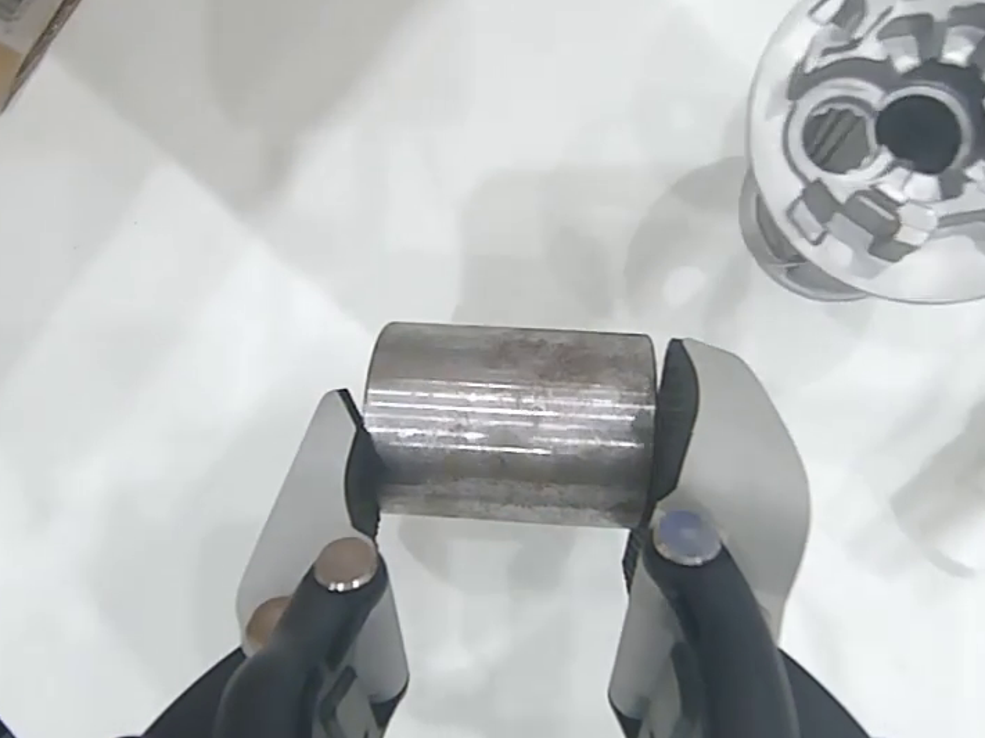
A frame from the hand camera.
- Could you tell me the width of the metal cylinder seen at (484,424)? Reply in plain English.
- The width of the metal cylinder seen at (484,424) is 3.3 cm.
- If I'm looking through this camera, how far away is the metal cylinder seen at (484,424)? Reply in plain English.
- From the look of it, the metal cylinder seen at (484,424) is 11.1 cm from the camera.
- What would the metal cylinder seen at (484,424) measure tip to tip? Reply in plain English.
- The physical length of the metal cylinder seen at (484,424) comes to roughly 4.8 cm.
